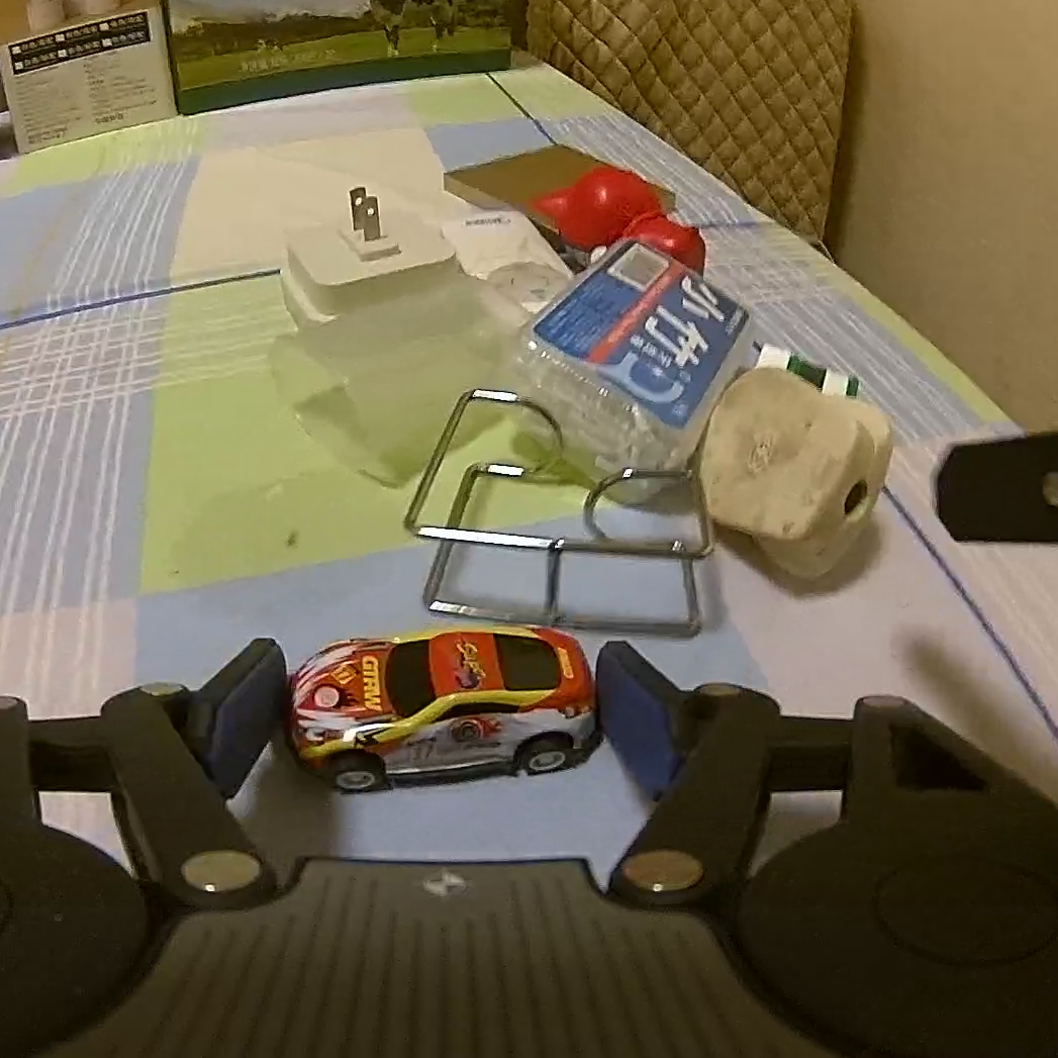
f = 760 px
Q: Is it correct to say that the red toy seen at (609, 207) sits nearer to the camera than the toy car?
A: No.
Q: With image rows numbered from the top starting at zero, is the row number of the toy car larger than that of the red toy?
A: Yes.
Q: If both were the same real size, which would look bigger in the photo: the red toy or the toy car?
A: The toy car.
